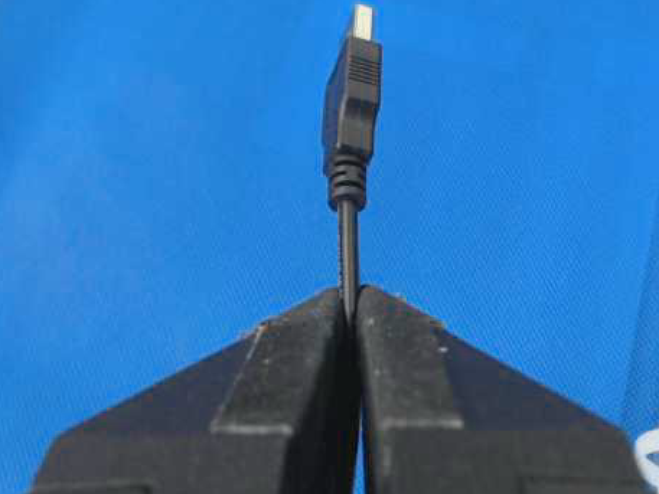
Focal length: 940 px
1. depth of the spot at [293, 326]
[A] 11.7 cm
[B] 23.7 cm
A
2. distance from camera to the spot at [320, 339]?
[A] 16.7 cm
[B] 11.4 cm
B
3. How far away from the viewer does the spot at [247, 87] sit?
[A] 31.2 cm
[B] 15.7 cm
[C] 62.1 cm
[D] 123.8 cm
A
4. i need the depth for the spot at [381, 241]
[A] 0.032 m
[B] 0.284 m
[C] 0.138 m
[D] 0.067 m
B
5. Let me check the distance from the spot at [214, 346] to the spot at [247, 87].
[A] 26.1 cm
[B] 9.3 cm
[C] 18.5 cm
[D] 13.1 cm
B
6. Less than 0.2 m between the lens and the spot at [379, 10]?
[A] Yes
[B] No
B
